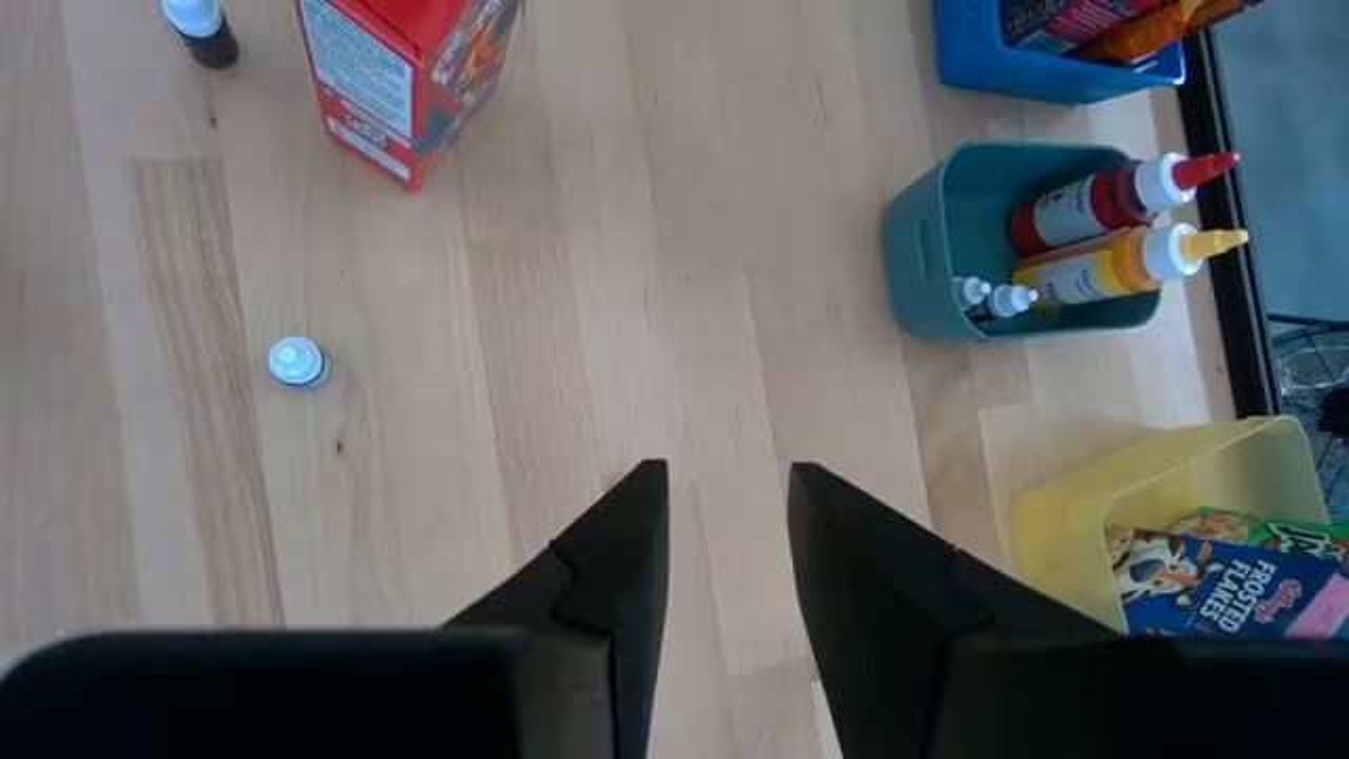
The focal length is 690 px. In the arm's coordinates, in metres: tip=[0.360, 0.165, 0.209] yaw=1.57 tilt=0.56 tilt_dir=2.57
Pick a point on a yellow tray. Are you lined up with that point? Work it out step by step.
Yellow tray: at (1130, 483)
Where the gripper would land: (541, 465)
Error right in the image ≈ 0.315 m
Error up in the image ≈ -0.013 m
Image right, in the arm's axes = (cos(yaw), sin(yaw)) = (cos(1.57), sin(1.57)) = (0.001, 1.000)
Image up, in the arm's axes = (-sin(yaw), cos(yaw)) = (-1.000, 0.001)
Move = error right * image right + error up * image up = 0.315 * (0.001, 1.000) + (-0.013) * (-1.000, 0.001) = (0.013, 0.315) m
Goal = tip + move = (0.360, 0.165) + (0.013, 0.315) = (0.373, 0.480) m
Distance to move = sqrt(0.013^2 + 0.315^2) = 0.315 m
Lined up (within 0.02 m)? 0.315 >= 0.02, so no
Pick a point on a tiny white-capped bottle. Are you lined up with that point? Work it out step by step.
Tiny white-capped bottle: at (298, 361)
Where the gripper would land: (541, 465)
Error right in the image ≈ -0.097 m
Error up in the image ≈ 0.040 m
Image right, in the arm's axes = (cos(yaw), sin(yaw)) = (cos(1.57), sin(1.57)) = (0.001, 1.000)
Image up, in the arm's axes = (-sin(yaw), cos(yaw)) = (-1.000, 0.001)
Move = error right * image right + error up * image up = -0.097 * (0.001, 1.000) + 0.040 * (-1.000, 0.001) = (-0.040, -0.097) m
Goal = tip + move = (0.360, 0.165) + (-0.040, -0.097) = (0.320, 0.068) m
Distance to move = sqrt((-0.040)^2 + (-0.097)^2) = 0.105 m
Lined up (within 0.02 m)? 0.105 >= 0.02, so no
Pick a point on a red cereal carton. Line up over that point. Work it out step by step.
Red cereal carton: at (405, 53)
Where the gripper would land: (541, 465)
Error right in the image ≈ -0.059 m
Error up in the image ≈ 0.122 m
Image right, in the arm's axes = (cos(yaw), sin(yaw)) = (cos(1.57), sin(1.57)) = (0.001, 1.000)
Image up, in the arm's axes = (-sin(yaw), cos(yaw)) = (-1.000, 0.001)
Move = error right * image right + error up * image up = -0.059 * (0.001, 1.000) + 0.122 * (-1.000, 0.001) = (-0.122, -0.059) m
Goal = tip + move = (0.360, 0.165) + (-0.122, -0.059) = (0.238, 0.106) m
Distance to move = sqrt((-0.122)^2 + (-0.059)^2) = 0.136 m
Lined up to begin with (within 0.02 m)? 0.136 >= 0.02, so no
